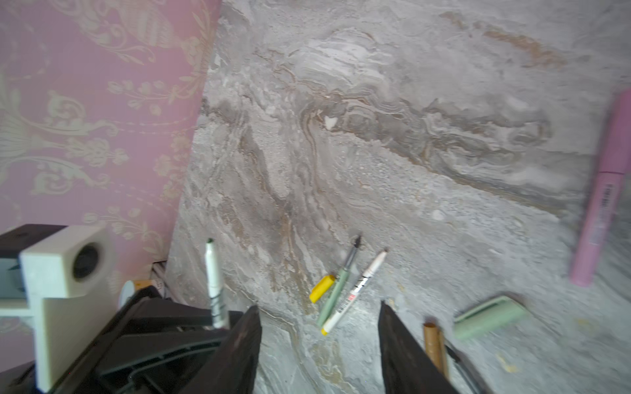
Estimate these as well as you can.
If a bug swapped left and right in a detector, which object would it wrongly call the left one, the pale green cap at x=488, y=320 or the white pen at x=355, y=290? the pale green cap
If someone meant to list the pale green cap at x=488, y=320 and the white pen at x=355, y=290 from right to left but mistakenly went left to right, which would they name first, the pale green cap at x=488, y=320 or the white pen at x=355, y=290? the white pen
